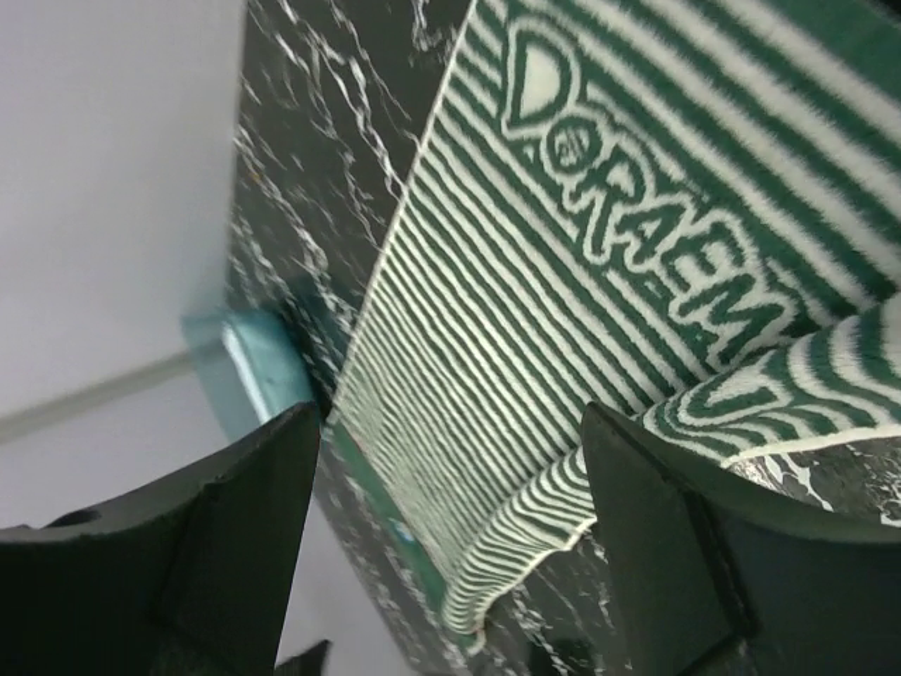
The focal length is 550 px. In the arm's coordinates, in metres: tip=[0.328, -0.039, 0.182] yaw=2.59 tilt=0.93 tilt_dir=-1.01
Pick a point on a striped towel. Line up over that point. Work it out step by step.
Striped towel: pixel (649, 214)
Going straight down, the gripper lands at: (745, 266)
Gap right in the picture: about -0.051 m
Gap up in the picture: about 0.012 m
Picture right, in the arm's axes = (cos(yaw), sin(yaw)) = (cos(2.59), sin(2.59)) = (-0.852, 0.524)
Picture up, in the arm's axes = (-sin(yaw), cos(yaw)) = (-0.524, -0.852)
Move = gap right * picture right + gap up * picture up = -0.051 * (-0.852, 0.524) + 0.012 * (-0.524, -0.852) = (0.037, -0.037) m
New position = tip + move = (0.328, -0.039) + (0.037, -0.037) = (0.365, -0.076) m
Distance to move = sqrt(0.037^2 + (-0.037)^2) = 0.052 m
Lined up already (within 0.02 m)? 0.052 >= 0.02, so no
